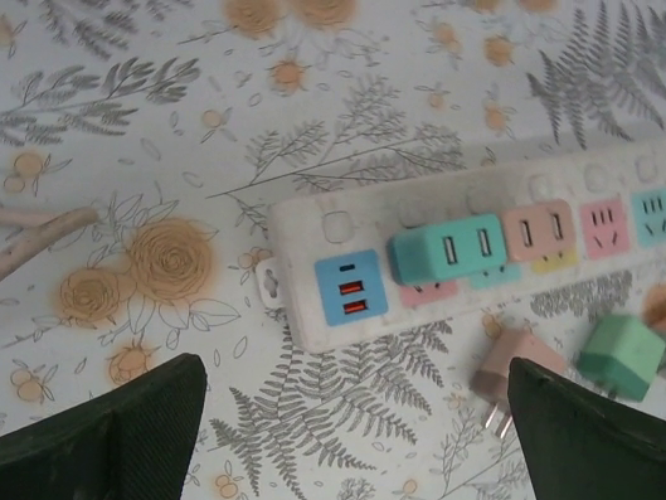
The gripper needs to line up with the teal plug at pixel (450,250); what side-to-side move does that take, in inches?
right by 1.7 inches
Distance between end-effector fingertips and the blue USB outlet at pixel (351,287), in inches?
4.2 inches
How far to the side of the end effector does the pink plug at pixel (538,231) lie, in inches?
right by 3.4 inches
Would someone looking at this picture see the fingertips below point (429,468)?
no
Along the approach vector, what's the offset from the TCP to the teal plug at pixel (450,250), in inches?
3.1 inches
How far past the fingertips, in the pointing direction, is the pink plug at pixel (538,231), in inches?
3.8 inches
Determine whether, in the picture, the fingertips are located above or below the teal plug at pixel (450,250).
below
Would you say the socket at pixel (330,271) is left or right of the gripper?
left
